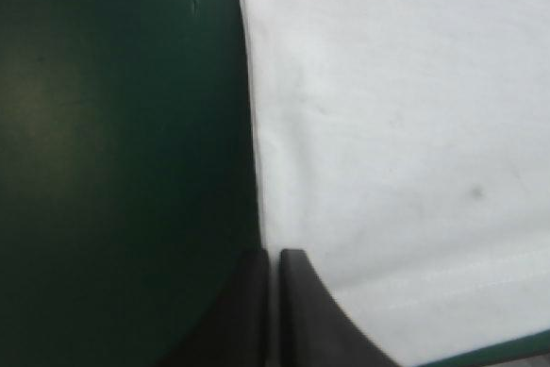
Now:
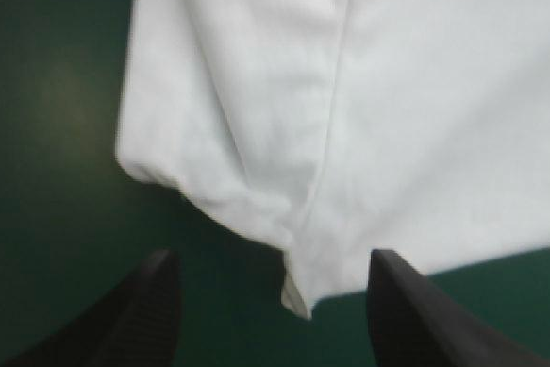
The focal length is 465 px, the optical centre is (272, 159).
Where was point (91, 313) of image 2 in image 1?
on the gripper
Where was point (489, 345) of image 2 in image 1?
on the gripper
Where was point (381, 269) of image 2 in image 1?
on the gripper
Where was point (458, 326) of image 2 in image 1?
on the gripper
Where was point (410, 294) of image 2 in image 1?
on the gripper
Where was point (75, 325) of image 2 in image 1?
on the gripper
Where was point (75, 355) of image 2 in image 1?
on the gripper
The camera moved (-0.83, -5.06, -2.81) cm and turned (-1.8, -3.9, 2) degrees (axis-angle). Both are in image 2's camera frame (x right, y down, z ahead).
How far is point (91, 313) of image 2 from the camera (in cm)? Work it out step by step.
In image 1: it moves with the camera, so can't triangulate
Depth: about 8.6 cm
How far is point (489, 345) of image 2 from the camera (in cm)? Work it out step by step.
In image 1: it moves with the camera, so can't triangulate
Depth: about 7.5 cm
